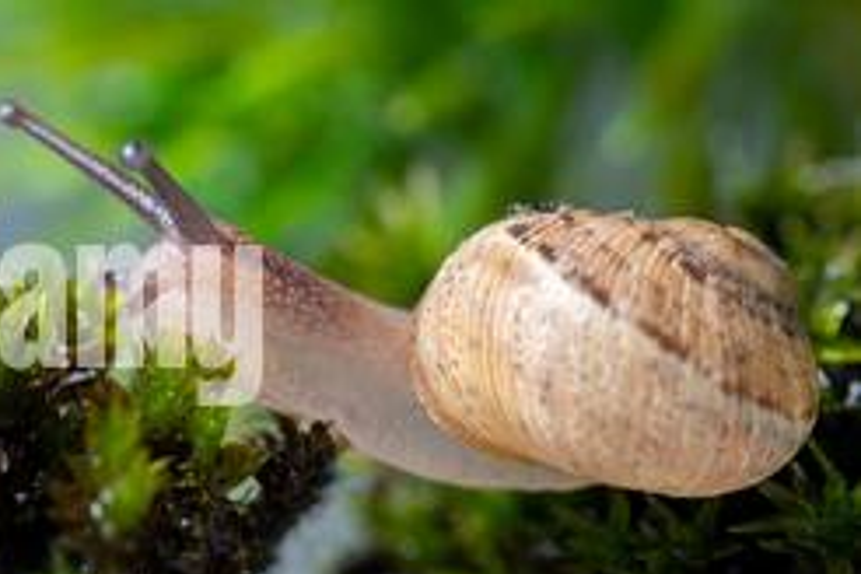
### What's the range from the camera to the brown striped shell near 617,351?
7.8 inches

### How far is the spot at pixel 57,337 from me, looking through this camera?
7.9 inches

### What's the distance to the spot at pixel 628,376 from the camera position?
7.7 inches

